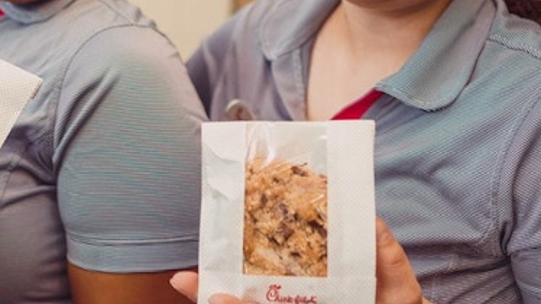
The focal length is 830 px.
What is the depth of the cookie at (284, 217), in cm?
72.3
